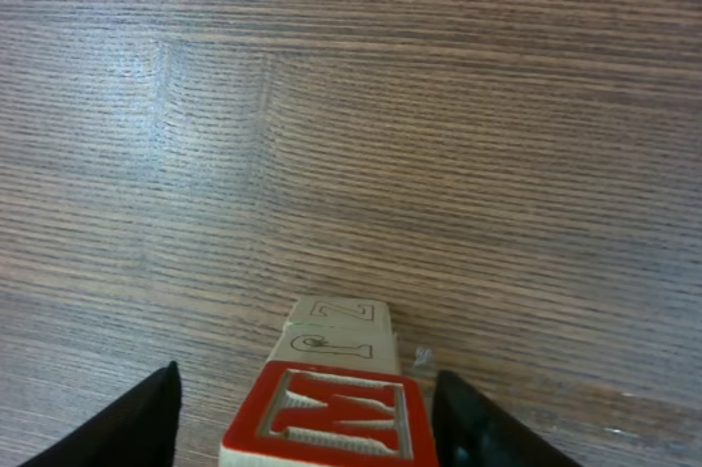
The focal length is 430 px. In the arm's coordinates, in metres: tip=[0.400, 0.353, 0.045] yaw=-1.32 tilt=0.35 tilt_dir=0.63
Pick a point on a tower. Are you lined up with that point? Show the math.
Tower: at (330, 373)
Where the gripper would land: (328, 316)
Offset right in the image ≈ 0.006 m
Offset up in the image ≈ 0.009 m, ignoring height (the point only appears below the landing spot because of the viewpoint)
Image right, in the arm's axes = (cos(yaw), sin(yaw)) = (cos(-1.32), sin(-1.32)) = (0.248, -0.969)
Image up, in the arm's axes = (-sin(yaw), cos(yaw)) = (0.969, 0.248)
Move = offset right · image right + offset up · image up = 0.006 · (0.248, -0.969) + 0.009 · (0.969, 0.248) = (0.010, -0.004) m
Target = tip + move = (0.400, 0.353) + (0.010, -0.004) = (0.410, 0.349) m
Length of the move = √(0.010² + (-0.004)²) = 0.011 m
Lined up (within 0.02 m)? 0.011 < 0.02, so yes
